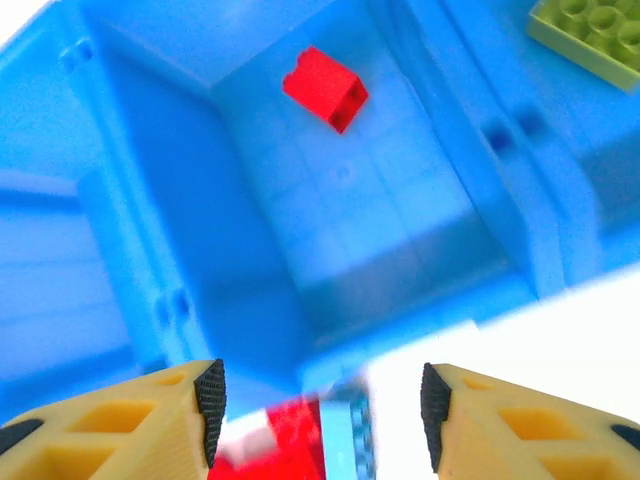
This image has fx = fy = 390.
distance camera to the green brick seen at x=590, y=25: 20.4cm
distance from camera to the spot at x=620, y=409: 21.0cm
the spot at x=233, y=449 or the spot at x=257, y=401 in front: The spot at x=257, y=401
